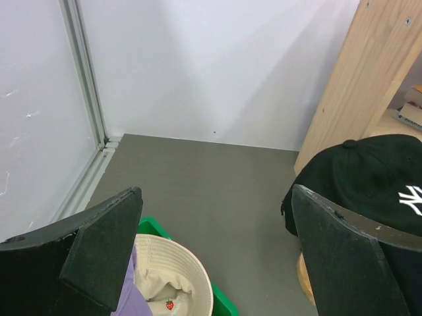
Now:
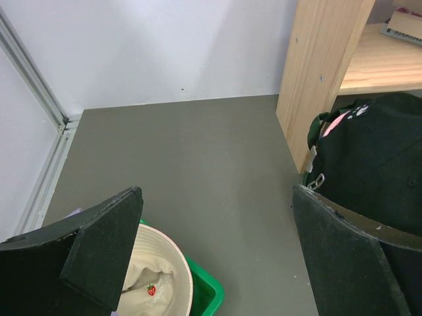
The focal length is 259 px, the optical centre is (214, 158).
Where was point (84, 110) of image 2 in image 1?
[124, 134]
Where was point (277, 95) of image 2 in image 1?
[297, 152]
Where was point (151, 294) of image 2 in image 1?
[170, 308]
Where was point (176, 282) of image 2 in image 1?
[193, 302]
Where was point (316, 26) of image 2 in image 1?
[342, 104]
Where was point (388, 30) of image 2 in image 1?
[399, 116]
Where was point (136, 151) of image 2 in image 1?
[167, 178]
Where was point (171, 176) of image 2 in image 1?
[196, 206]
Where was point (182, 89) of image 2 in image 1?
[214, 132]
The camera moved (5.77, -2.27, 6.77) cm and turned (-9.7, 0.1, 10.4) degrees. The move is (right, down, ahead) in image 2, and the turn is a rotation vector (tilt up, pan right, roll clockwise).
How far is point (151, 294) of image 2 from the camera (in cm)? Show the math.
Same point in image 1: (170, 308)
Lens distortion: small
Without the rotation = (170, 308) rotated by (9.7, -0.1, -10.4) degrees = (195, 259)
Parallax in x = 195 - 151 = 44 px
Pixels from centre = 195 - 214 = -19 px
Depth = (focal length * move right - pixels from centre * move ahead) / parallax = (259 * 5.77 - (-19) * 6.77) / 44 = (1494.43 - (-128.63)) / 44 = 1623.06 / 44 = 36.9 cm
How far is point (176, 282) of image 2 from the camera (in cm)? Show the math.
Same point in image 1: (193, 302)
Lens distortion: small
Without the rotation = (193, 302) rotated by (9.7, -0.1, -10.4) degrees = (215, 251)
Parallax in x = 215 - 176 = 39 px
Pixels from centre = 215 - 214 = 1 px
Depth = (focal length * move right - pixels from centre * move ahead) / parallax = (259 * 5.77 - 1 * 6.77) / 39 = (1494.43 - 6.77) / 39 = 1487.66 / 39 = 38.1 cm
